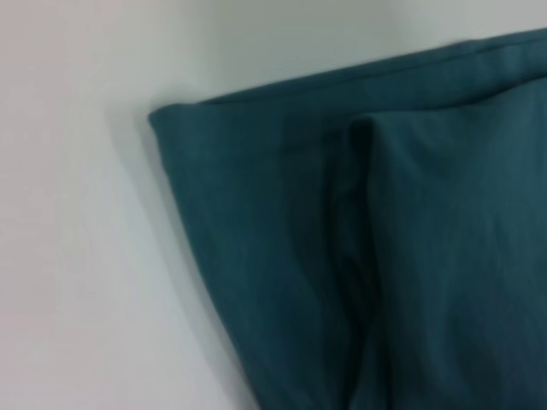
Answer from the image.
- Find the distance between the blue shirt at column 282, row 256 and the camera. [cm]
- 19 cm
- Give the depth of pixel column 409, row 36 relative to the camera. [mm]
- 237 mm
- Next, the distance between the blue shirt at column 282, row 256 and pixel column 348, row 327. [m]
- 0.04 m
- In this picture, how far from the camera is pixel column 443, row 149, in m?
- 0.21 m
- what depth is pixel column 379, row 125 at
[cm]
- 19 cm
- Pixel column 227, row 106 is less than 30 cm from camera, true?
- Yep
